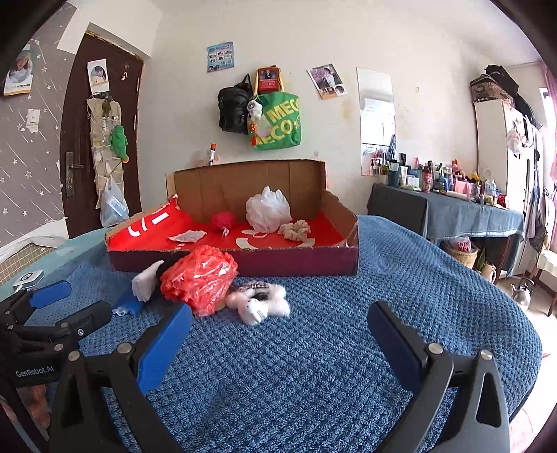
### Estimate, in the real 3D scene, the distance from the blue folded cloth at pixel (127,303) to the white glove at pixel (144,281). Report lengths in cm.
3.5 centimeters

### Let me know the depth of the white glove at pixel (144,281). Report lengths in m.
0.183 meters

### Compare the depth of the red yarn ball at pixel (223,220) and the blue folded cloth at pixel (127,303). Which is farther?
the red yarn ball

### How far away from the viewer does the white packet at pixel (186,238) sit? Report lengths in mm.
372 millimeters

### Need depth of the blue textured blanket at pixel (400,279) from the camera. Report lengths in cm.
22.8 centimeters

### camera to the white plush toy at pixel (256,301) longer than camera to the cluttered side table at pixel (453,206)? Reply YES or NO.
NO

